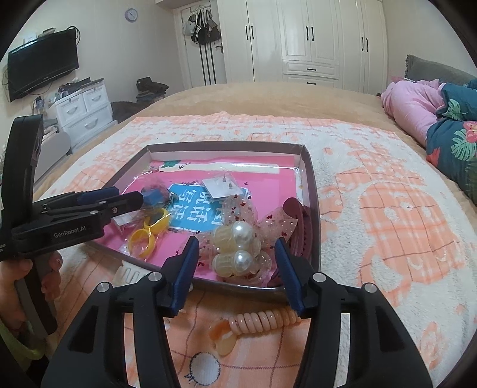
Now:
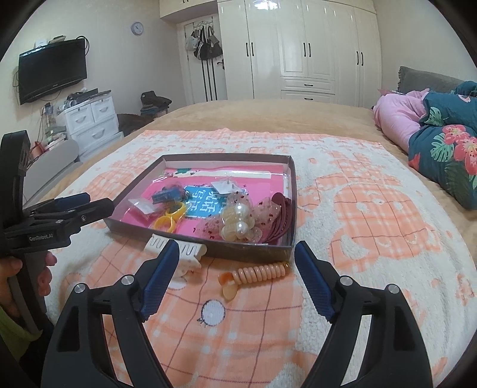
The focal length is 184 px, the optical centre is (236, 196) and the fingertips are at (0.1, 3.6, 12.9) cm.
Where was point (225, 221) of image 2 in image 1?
[218, 248]
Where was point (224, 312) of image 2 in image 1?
[219, 369]
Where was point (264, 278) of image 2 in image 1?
[273, 326]
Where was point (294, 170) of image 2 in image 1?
[310, 163]
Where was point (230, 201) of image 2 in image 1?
[227, 208]
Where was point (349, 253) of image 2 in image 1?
[382, 283]
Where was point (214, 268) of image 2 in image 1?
[205, 307]
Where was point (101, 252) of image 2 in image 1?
[74, 272]
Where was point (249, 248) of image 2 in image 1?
[253, 292]
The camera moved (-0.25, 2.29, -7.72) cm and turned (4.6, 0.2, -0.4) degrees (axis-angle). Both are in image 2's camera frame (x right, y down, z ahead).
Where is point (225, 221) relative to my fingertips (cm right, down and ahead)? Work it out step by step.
In image 1: (218, 248)
Lens distortion: small
Corrected for the turn = (218, 248) rotated by (-4.6, -0.2, 0.4) degrees = (216, 264)
Disparity in y = 264 − 221 = 43 px
Pixels from centre = 264 − 196 = 68 px
Depth = (focal length × move down − pixels from centre × move ahead) ÷ disparity = (184 × 2.29 − 68 × (-7.72)) ÷ 43 = (421.36 − (-524.96)) ÷ 43 = 946.32 ÷ 43 = 22.0 cm
Right of the camera = (x − centre x) × depth ÷ focal length = (225 − 236) × 22.0 ÷ 184 = -1.3 cm
Down from the camera = (y − centre y) × depth ÷ focal length = (221 − 196) × 22.0 ÷ 184 = 3.0 cm
From the fingertips = (right, down, depth) − fingertips = (-1.3, 3.0, 22.0) − (0.1, 3.6, 12.9) = (-1.4, -0.6, 9.1) cm
If I closed now, would that point be between the fingertips? no
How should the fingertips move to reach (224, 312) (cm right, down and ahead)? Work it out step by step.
In image 1: (219, 369)
Lens distortion: too large to triangulate
Estimated depth ≈ 15.9 cm
Right of the camera ≈ -1.3 cm
Down from the camera ≈ 11.8 cm
From the fingertips = (right, down, depth) − fingertips = (-1.3, 11.8, 15.9) − (0.1, 3.6, 12.9) = (-1.4, 8.2, 3.0) cm
If I closed now, would that point be between the fingertips? no
